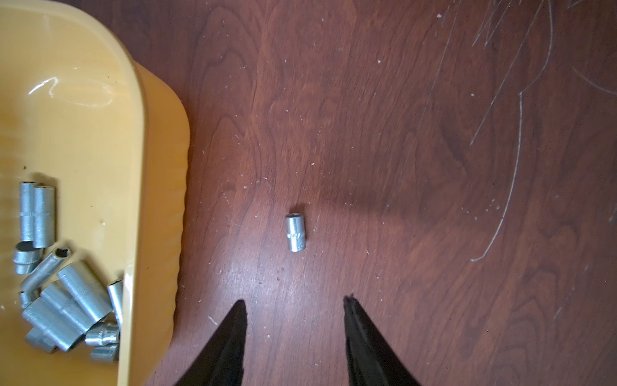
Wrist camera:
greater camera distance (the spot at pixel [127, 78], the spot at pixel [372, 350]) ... the spot at pixel [127, 78]
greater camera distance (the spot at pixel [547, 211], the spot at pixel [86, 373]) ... the spot at pixel [86, 373]
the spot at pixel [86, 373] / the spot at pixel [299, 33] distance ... 0.300 m
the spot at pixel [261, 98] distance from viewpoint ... 0.160 m
